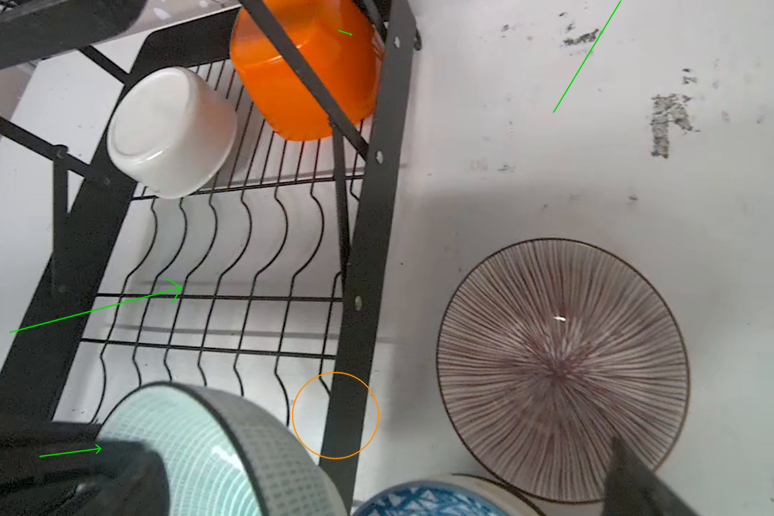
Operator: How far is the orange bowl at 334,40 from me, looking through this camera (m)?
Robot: 0.344m
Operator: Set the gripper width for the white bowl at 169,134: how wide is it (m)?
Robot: 0.112m
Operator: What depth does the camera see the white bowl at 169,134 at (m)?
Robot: 0.395m
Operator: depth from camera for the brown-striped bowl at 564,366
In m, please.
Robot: 0.267m
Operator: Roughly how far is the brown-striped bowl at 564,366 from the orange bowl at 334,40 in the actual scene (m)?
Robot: 0.250m
